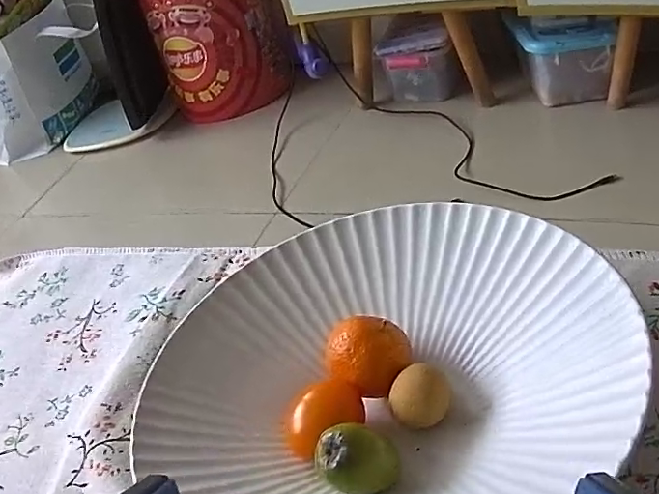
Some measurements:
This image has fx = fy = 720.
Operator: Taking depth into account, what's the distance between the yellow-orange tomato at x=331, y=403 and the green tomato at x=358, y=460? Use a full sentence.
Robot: The distance separating the yellow-orange tomato at x=331, y=403 and the green tomato at x=358, y=460 is roughly 1.3 inches.
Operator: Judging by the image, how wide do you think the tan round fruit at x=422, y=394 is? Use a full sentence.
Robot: Width-wise, the tan round fruit at x=422, y=394 comes in at 1.0 inches.
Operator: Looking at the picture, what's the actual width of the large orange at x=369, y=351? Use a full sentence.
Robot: Edge to edge, the large orange at x=369, y=351 spans 1.3 inches.
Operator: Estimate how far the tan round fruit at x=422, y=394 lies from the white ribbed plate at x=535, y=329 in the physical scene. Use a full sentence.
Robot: Between the white ribbed plate at x=535, y=329 and the tan round fruit at x=422, y=394, the distance is 2.2 inches.
